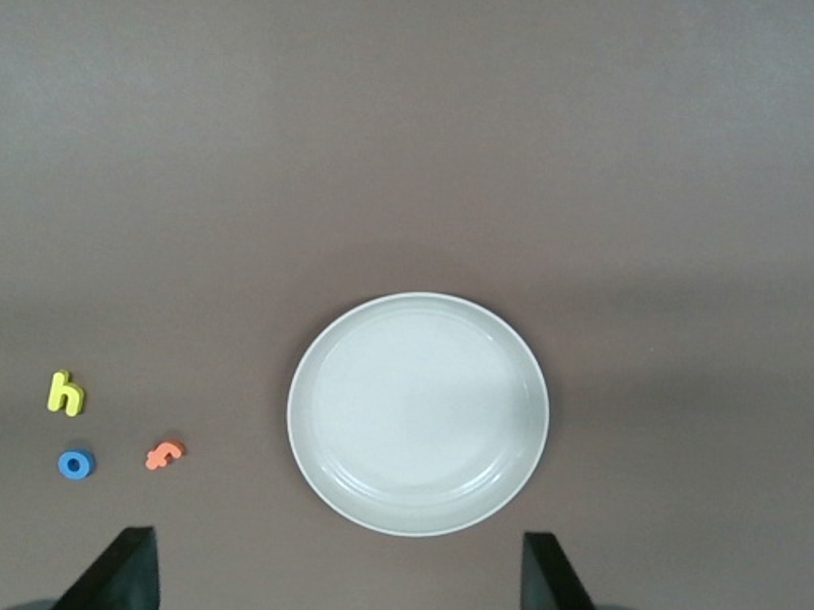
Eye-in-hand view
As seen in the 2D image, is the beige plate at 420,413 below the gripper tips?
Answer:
no
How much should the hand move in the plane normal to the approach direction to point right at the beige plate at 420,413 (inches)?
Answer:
right by 2, down by 2
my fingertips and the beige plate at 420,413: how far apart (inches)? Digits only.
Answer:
13
